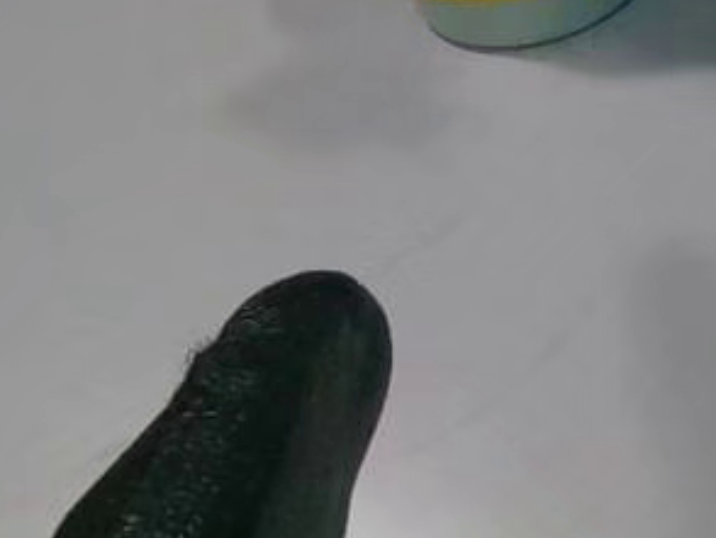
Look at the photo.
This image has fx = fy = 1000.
What's the as-the-crow-flies distance from the spot at (42, 142) to the spot at (683, 483)?
Options: 23.9 cm | 10.9 cm
23.9 cm
Estimate depth: the spot at (383, 200).
Options: 6.9 cm | 13.6 cm | 53.9 cm | 27.1 cm
27.1 cm
Of the spot at (122, 234) and the spot at (42, 142), which sits deeper in the scene?
Options: the spot at (122, 234) | the spot at (42, 142)
the spot at (42, 142)
Let me know how far beyond the spot at (208, 407) the spot at (76, 295) sits along the viewing direction.
Options: 21.1 cm | 46.6 cm | 31.3 cm | 14.1 cm
21.1 cm
Would the spot at (483, 103) be farther from the viewpoint than the spot at (683, 483)?
Options: No | Yes
Yes
